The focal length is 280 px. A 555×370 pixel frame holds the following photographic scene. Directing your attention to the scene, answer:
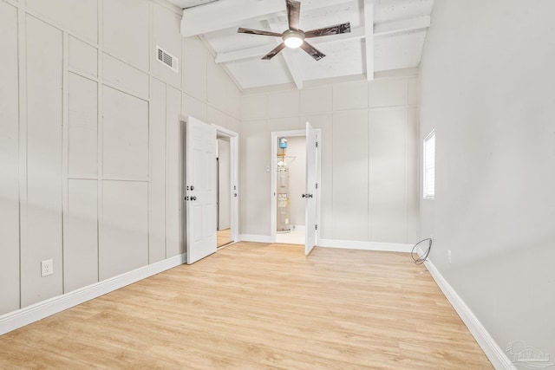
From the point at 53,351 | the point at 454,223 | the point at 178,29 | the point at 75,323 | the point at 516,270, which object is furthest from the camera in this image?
the point at 178,29

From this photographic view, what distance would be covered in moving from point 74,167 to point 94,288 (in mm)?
1213

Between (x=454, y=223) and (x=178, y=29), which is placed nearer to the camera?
(x=454, y=223)

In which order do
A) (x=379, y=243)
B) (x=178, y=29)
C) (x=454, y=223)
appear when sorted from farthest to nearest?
(x=379, y=243) → (x=178, y=29) → (x=454, y=223)

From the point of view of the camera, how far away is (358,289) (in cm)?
308

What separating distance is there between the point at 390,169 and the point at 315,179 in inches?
52.2

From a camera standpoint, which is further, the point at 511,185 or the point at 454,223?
the point at 454,223

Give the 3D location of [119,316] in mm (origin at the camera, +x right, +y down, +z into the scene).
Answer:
(-1360, 1133, 2406)

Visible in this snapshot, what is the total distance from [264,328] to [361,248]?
10.7ft

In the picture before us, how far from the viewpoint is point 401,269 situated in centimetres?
387

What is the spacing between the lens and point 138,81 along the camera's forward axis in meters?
3.34

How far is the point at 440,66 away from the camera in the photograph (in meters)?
3.29

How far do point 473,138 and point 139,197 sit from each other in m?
3.46

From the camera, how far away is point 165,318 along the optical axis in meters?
2.38

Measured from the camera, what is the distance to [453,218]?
8.94ft

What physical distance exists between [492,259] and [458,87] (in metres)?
1.62

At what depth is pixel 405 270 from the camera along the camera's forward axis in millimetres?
3787

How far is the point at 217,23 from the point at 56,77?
2198 millimetres

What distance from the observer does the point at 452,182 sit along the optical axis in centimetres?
280

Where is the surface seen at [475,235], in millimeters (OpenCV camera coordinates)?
(1529, 388, 2160)

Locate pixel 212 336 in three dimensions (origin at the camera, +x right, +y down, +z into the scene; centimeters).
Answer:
(-48, 114, 210)

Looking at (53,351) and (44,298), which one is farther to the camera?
(44,298)

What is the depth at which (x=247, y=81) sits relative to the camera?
557cm
